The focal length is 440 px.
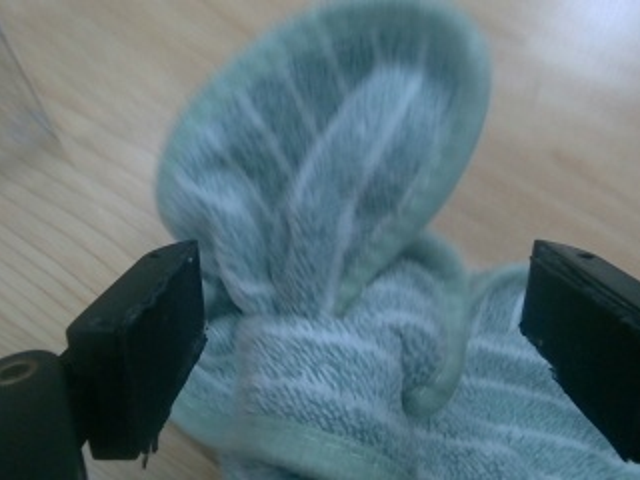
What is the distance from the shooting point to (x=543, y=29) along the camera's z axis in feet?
0.714

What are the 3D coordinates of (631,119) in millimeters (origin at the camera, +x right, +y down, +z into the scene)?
(146, -57, 200)

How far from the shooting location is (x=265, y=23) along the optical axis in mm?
213

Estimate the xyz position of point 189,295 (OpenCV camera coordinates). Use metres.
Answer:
(-0.026, 0.011, 0.087)

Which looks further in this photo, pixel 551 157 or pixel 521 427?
pixel 551 157

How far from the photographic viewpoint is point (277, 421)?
8.5 cm

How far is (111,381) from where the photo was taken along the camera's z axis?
64 millimetres

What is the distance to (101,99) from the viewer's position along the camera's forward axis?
0.195m

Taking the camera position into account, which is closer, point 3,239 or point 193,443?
point 193,443

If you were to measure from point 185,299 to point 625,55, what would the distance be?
9.58 inches

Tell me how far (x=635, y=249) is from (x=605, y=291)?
13.2 cm

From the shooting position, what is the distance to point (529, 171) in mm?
189

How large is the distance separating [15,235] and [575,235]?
0.743ft

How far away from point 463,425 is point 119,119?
7.18 inches

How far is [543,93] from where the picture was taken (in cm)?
20.3

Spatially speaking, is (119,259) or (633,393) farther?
(119,259)

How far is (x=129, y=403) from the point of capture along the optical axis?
0.065m
